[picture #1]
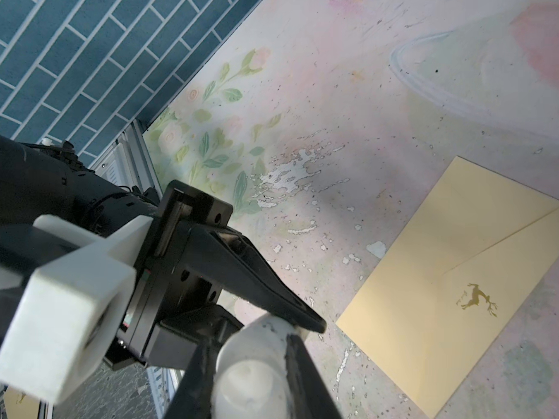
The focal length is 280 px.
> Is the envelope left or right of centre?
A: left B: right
B
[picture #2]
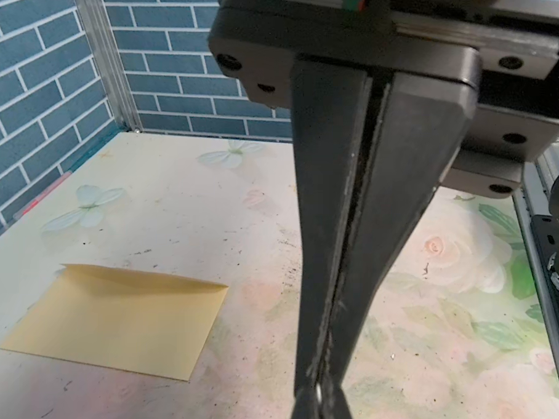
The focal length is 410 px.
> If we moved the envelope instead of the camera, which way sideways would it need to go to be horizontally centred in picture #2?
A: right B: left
A
